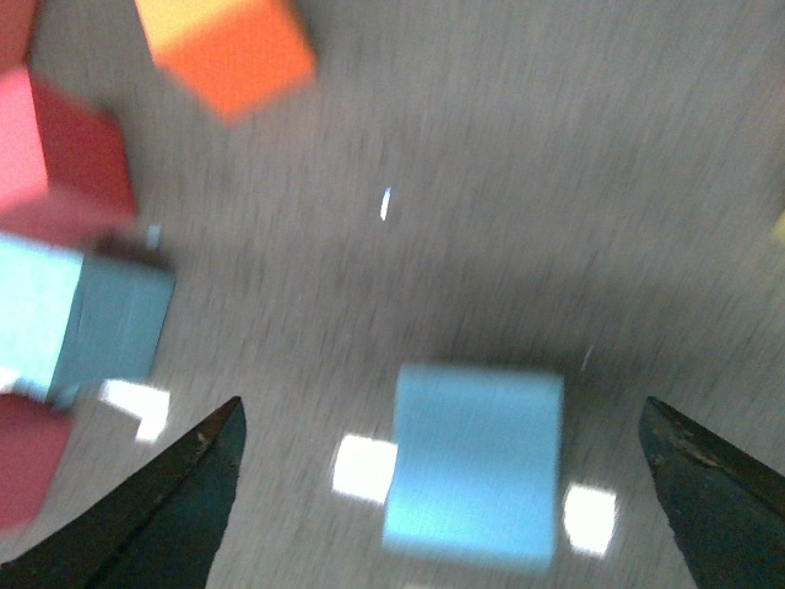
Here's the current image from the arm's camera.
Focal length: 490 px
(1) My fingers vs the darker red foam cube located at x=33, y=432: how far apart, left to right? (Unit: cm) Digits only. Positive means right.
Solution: -18.7
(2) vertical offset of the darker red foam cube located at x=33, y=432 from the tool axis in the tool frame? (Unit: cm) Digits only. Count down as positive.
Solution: 10.8
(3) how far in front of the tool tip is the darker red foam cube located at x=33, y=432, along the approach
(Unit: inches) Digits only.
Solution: 3.9
